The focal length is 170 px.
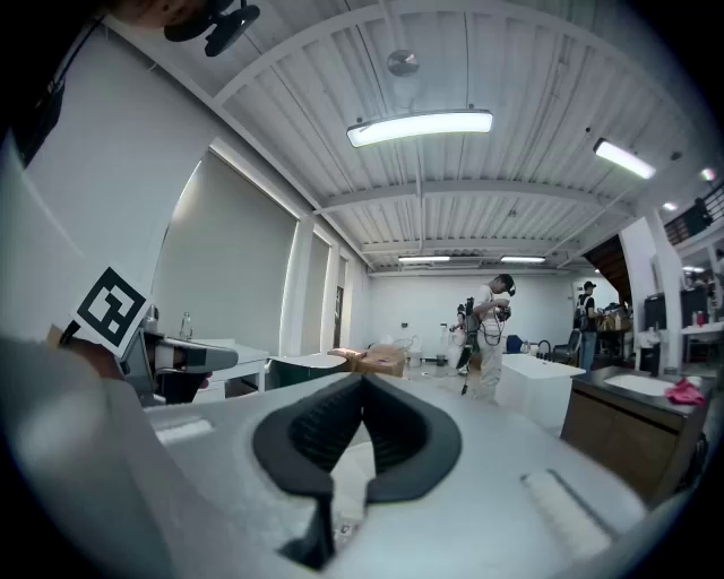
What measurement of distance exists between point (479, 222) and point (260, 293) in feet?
11.477

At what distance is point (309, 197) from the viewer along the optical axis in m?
2.072

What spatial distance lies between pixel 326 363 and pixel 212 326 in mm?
1210

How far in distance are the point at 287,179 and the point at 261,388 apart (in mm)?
2156

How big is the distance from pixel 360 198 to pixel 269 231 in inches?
49.15

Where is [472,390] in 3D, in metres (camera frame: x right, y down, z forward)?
(1.692, 1.517, 2.185)

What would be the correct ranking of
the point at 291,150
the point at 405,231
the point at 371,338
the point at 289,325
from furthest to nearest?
the point at 371,338 → the point at 405,231 → the point at 289,325 → the point at 291,150

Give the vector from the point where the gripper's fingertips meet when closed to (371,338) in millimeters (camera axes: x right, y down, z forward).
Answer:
(257, 1240, 4615)

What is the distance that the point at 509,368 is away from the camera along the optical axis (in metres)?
1.553

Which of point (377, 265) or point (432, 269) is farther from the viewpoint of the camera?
point (377, 265)

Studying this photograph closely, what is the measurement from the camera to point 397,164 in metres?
1.709

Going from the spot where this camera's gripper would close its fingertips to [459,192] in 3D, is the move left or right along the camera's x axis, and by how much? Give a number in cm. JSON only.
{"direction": "right", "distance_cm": 118.5}

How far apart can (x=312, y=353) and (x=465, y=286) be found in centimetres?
400.6

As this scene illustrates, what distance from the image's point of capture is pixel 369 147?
1.504 m

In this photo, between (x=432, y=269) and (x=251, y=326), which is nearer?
(x=251, y=326)

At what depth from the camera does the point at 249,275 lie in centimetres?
165.9

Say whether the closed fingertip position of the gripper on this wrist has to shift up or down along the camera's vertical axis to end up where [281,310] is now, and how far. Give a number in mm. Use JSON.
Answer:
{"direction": "down", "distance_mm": 179}

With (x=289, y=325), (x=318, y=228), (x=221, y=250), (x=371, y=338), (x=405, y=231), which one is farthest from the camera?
(x=371, y=338)

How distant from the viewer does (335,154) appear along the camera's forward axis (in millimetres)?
1598

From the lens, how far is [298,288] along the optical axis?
219.7 cm

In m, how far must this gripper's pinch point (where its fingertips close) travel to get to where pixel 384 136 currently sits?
1.659

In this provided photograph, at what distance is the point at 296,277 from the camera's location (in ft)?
7.168

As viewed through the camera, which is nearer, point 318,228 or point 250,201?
point 250,201

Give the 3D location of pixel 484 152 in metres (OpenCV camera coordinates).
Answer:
(1.297, -1.497, 1.293)

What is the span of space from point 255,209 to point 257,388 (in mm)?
1804

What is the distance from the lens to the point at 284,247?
214.2cm

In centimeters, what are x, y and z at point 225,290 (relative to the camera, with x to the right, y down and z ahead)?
(-131.4, -2.5, 139.8)
